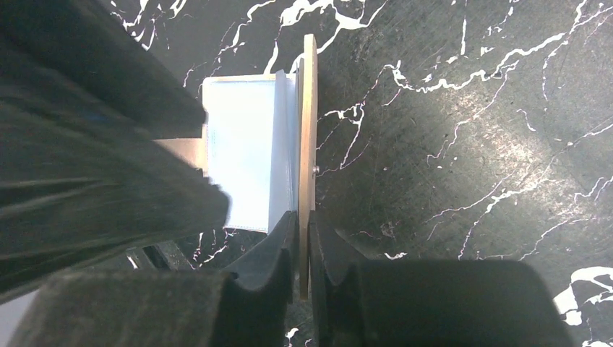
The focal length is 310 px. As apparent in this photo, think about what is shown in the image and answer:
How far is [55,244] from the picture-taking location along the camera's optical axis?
77mm

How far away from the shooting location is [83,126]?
0.212ft

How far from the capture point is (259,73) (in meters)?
0.203

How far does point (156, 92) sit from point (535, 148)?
176mm

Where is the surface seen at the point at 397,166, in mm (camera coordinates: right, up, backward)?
(52, 6, -180)

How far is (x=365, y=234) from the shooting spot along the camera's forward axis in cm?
19.2

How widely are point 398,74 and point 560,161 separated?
0.299 ft

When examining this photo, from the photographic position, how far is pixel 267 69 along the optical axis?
0.659ft

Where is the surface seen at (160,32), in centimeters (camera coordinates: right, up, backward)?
(-10.7, 10.6, -22.7)

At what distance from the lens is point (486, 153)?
163mm

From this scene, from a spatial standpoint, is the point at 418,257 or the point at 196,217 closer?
the point at 196,217

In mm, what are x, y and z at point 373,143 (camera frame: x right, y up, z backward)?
(39, 19, -183)

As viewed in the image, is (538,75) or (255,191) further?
(255,191)

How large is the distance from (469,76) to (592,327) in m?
0.142

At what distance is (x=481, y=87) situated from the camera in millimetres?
160

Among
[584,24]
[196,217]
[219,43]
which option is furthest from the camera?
[219,43]

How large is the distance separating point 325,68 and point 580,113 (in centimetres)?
13.0

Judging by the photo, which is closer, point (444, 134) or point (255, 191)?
point (444, 134)

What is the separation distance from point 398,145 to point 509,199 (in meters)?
0.063

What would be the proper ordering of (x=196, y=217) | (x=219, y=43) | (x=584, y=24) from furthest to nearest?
(x=219, y=43), (x=584, y=24), (x=196, y=217)

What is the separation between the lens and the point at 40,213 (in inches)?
2.77

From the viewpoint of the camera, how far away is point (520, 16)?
0.150 m
